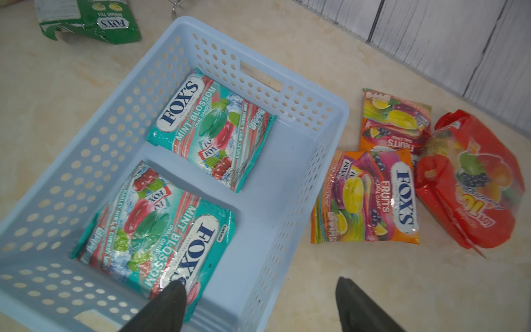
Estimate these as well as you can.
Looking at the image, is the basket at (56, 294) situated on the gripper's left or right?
left
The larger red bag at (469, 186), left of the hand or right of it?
right
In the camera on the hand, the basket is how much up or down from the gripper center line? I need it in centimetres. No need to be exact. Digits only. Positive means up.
-8
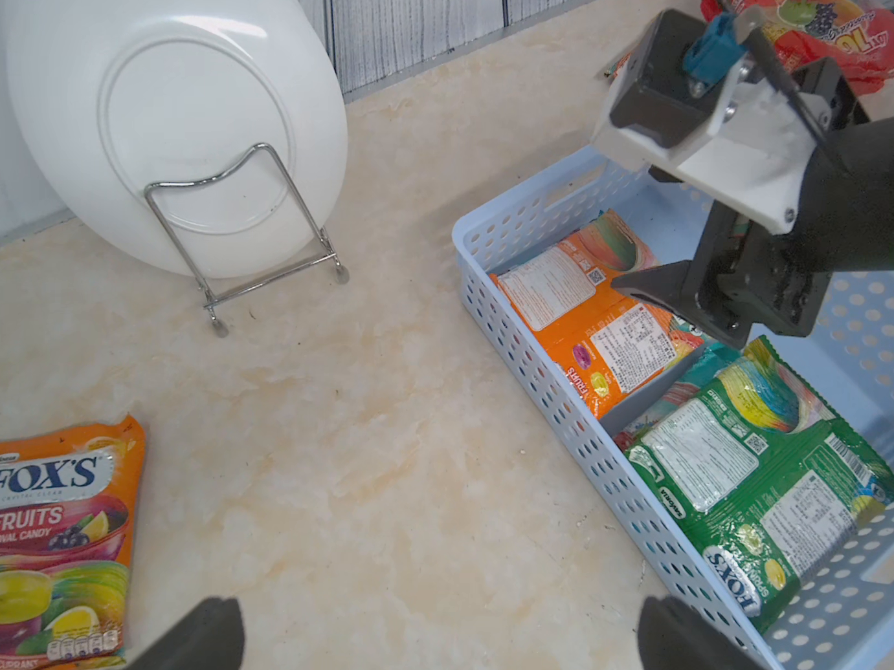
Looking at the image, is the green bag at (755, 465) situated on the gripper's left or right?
right
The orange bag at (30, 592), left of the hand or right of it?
left
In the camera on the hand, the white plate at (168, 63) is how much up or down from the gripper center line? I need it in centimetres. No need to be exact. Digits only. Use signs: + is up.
12
